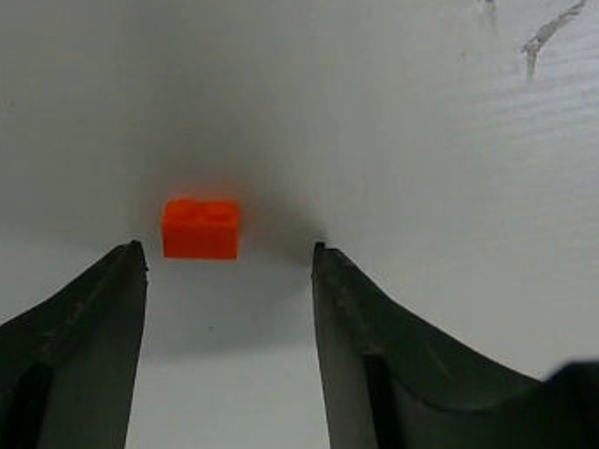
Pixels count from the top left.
- How far the fingers are from the orange-red lego?
- Approximately 1.3 centimeters.
